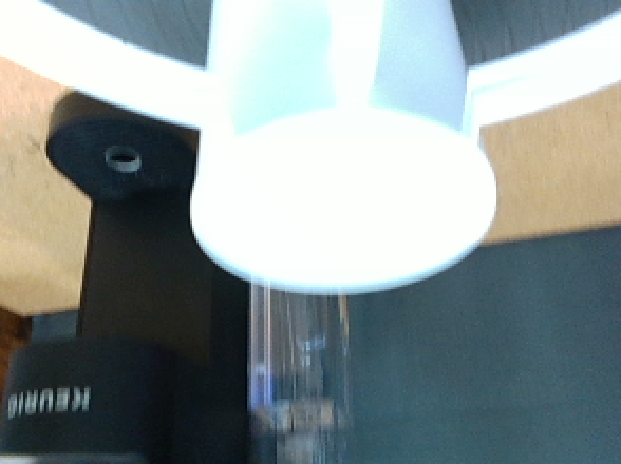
### Which one is less deep in the scene, the spot at pixel (349,133) or the keurig machine at pixel (117,302)?
spot at pixel (349,133)

### Could you estimate how far the spot at (260,100) is from the camera, in millimeters? Roughly is fine.
133

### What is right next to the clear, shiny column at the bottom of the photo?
The black Keurig machine is right next to it, on its left.

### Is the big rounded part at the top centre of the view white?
Yes, it is white.

### How far is the spot at (522,226) from where the picture was taken, in millimeters? Roughly is fine.
731

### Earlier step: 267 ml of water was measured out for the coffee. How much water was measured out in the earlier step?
267 ml

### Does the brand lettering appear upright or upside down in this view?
The lettering appears upside down.

